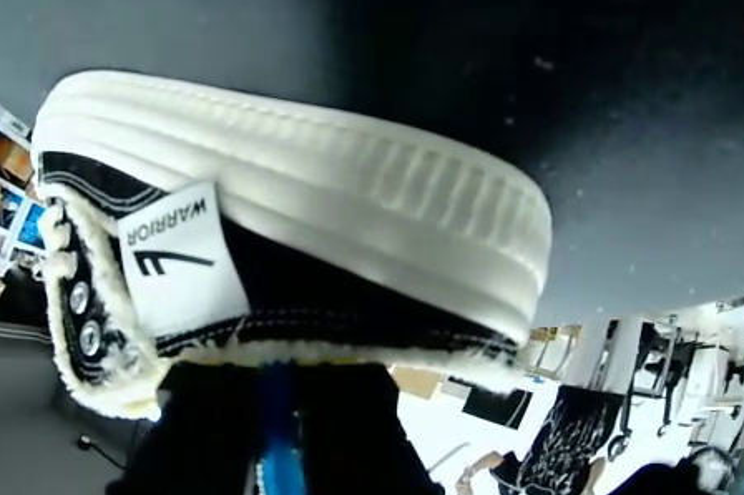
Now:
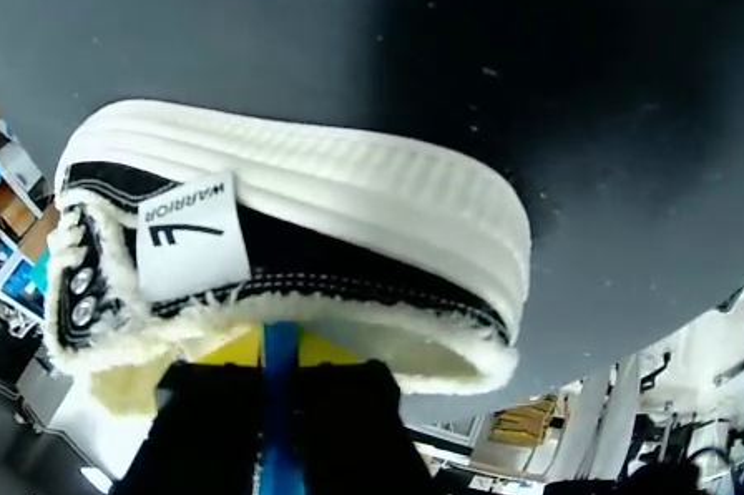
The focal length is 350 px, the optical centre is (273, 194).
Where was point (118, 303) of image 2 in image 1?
[121, 336]
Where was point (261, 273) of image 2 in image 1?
[262, 308]
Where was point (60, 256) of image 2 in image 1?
[52, 264]
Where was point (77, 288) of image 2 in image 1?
[76, 307]
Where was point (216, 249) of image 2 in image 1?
[209, 283]
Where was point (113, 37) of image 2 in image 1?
[50, 22]
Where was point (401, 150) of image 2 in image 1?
[414, 150]
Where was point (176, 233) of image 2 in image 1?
[163, 262]
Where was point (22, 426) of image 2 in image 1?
hidden
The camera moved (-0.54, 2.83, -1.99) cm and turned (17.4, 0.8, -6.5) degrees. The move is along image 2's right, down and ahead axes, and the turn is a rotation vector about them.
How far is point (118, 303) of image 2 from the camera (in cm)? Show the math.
Match in image 1: (121, 336)
Lens distortion: too large to triangulate
Depth by eye: about 9.4 cm
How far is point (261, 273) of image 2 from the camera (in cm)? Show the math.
Match in image 1: (262, 308)
Lens distortion: small
With the camera's turn undone = (262, 308) rotated by (-17.4, -0.8, 6.5) degrees = (233, 440)
Parallax in y = 440 - 273 = 167 px
Pixels from centre = 440 - 194 = 246 px
Depth = (focal length * move down - pixels from centre * move ahead) / parallax = (350 * 2.83 - 246 * (-1.99)) / 167 = (990.5 - (-489.54)) / 167 = 1480.04 / 167 = 8.9 cm
